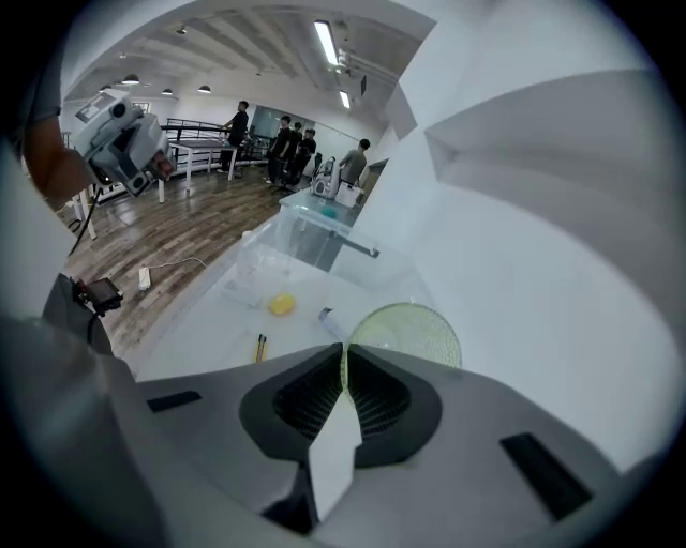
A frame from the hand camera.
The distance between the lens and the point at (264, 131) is 3875mm.
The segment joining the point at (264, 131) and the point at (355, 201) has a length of 4922mm.
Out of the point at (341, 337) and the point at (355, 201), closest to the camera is the point at (341, 337).
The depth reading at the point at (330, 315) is 507mm.
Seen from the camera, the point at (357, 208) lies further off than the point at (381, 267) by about 1376mm.
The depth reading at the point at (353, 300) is 688mm.
